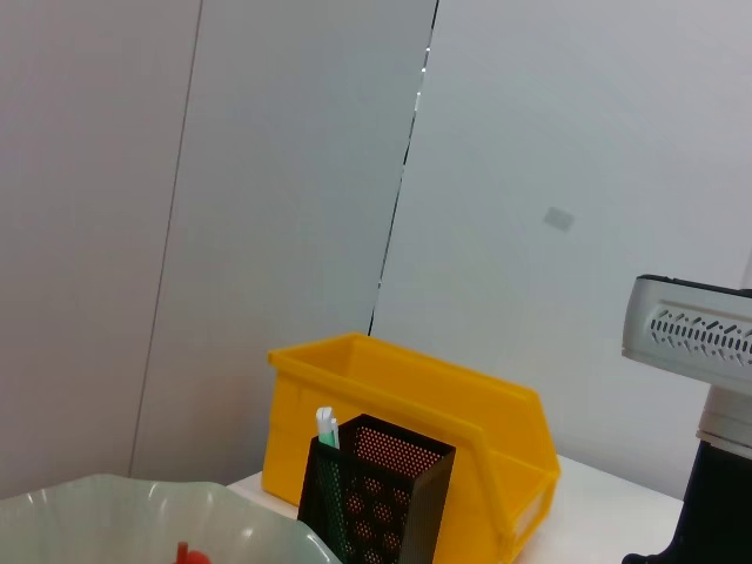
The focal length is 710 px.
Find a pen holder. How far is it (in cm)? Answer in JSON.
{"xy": [374, 492], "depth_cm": 41.5}
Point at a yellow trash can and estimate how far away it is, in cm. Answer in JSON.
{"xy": [499, 420], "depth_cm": 60.7}
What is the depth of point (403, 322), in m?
0.90
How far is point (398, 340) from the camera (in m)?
0.91
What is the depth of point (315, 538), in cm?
42.2
